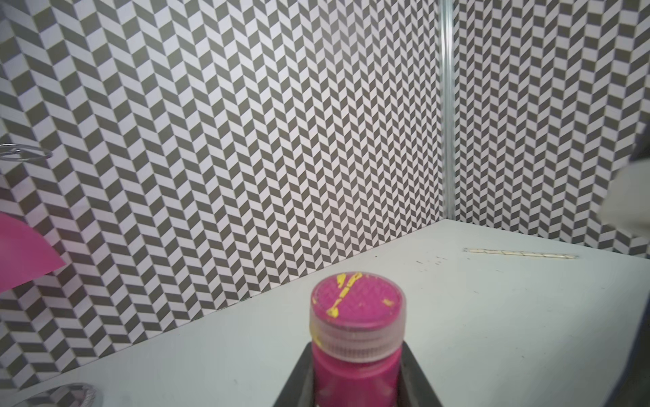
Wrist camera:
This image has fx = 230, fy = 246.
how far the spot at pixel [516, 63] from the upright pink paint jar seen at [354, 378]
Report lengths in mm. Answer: 788 mm
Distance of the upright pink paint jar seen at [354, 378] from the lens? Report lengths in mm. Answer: 68 mm
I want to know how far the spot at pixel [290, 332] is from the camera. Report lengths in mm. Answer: 395 mm
